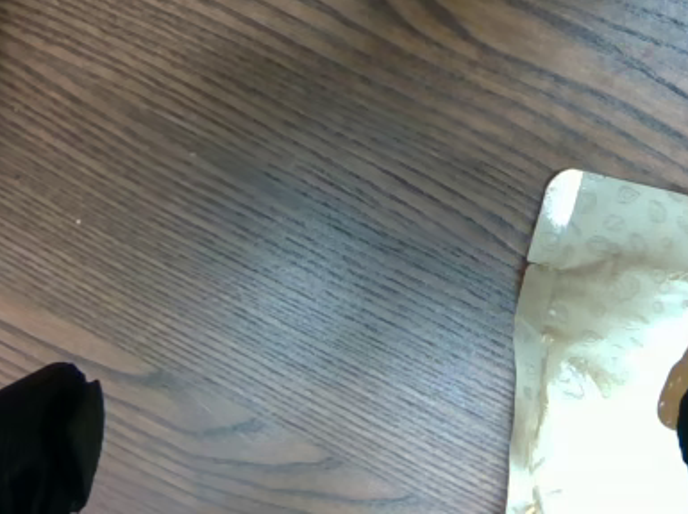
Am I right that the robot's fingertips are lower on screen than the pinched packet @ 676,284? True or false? True.
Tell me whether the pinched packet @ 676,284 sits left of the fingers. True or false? False.
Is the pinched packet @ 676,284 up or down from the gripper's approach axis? Down.
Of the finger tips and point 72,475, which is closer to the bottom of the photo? Point 72,475.
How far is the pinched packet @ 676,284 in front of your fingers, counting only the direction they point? Roughly 6.1 centimetres.
